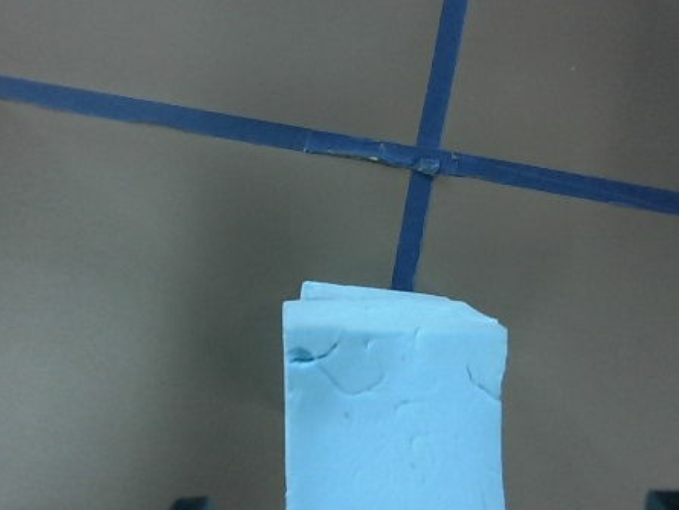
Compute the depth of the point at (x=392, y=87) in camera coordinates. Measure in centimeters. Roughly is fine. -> 29 cm
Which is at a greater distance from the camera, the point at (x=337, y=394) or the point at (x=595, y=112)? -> The point at (x=595, y=112)
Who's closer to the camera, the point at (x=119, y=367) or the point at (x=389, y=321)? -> The point at (x=389, y=321)
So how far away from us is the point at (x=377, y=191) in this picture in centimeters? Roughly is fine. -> 30 cm
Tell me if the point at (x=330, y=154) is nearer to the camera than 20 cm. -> No
